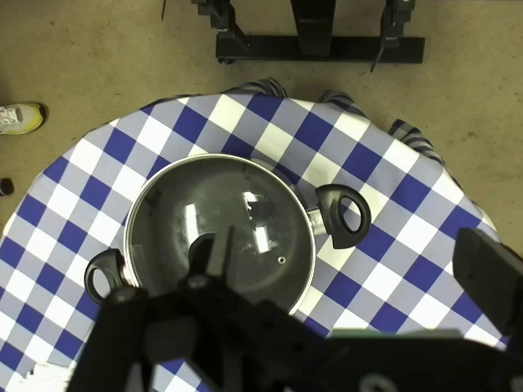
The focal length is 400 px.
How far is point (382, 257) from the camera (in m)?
0.585
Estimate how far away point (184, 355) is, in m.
0.115
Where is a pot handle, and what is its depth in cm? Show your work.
Position in the image: (331, 192)
Edges: (337, 184), (355, 245)
Size in pixels = √((355 − 337)² + (245 − 184)²) = 64 px
True size ≈ 7.7 cm
Distance = focal length × true size ÷ size in pixels = 400 × 7.7 ÷ 64 = 48.1 cm
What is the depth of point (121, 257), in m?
0.573
